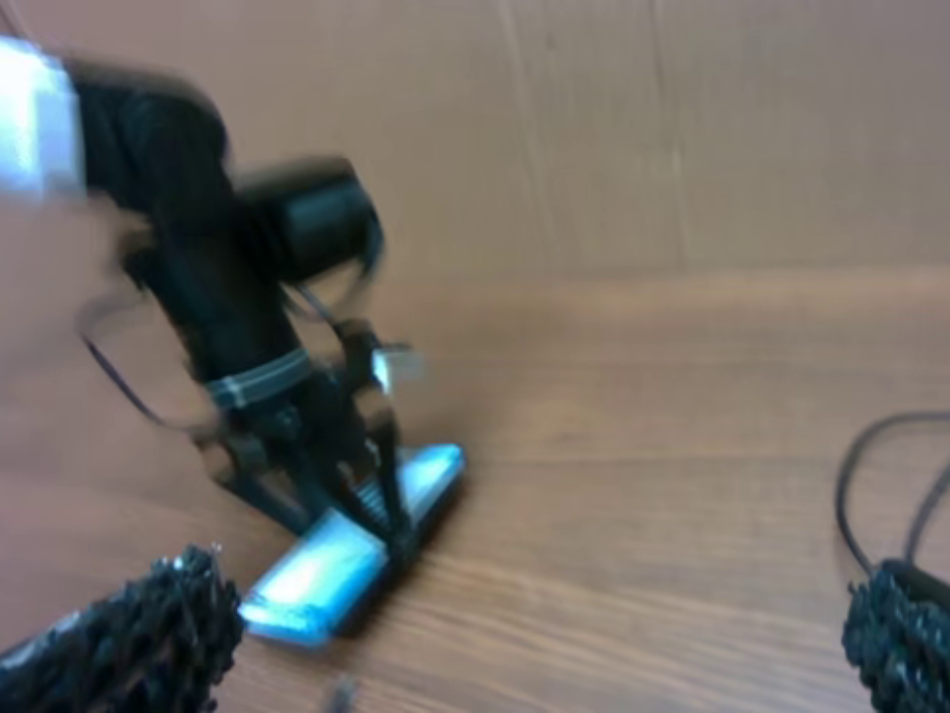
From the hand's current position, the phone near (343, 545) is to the left.
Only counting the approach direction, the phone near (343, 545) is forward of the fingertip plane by 8.9 in.
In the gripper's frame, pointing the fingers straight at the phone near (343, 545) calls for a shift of 5.0 in left and 7.5 in down.
